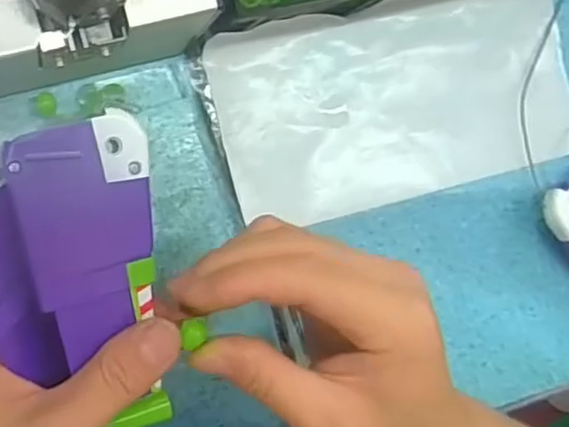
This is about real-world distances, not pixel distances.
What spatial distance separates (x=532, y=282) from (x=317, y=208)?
0.481 ft

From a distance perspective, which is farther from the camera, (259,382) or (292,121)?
(292,121)

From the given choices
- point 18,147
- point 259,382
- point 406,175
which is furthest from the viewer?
point 406,175

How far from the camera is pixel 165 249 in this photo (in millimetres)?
329

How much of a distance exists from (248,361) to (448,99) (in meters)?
0.22

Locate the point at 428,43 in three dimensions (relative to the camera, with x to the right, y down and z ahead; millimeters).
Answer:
(77, -96, 383)

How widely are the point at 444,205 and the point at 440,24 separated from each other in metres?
0.10

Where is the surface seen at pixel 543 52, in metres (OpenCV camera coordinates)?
(0.144, -0.094, 0.407)

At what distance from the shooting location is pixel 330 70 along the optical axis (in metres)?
0.36

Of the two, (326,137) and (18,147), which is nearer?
(18,147)

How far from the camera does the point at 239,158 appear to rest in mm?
332

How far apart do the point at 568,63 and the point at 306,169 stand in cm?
18.1

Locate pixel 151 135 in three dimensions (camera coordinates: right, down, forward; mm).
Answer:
(-72, -41, 326)

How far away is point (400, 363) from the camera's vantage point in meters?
0.23

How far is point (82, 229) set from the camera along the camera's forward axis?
217 mm

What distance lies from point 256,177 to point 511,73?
16.8cm

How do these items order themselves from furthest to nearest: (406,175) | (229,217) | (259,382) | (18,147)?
(406,175) > (229,217) > (259,382) > (18,147)

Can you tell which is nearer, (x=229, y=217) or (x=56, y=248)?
(x=56, y=248)

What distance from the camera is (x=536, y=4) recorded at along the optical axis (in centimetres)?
40.3

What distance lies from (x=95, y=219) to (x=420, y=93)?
22.6 centimetres

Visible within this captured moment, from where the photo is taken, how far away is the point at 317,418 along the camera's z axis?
0.23m

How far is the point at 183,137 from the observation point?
33.2 centimetres

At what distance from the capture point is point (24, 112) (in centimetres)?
29.8
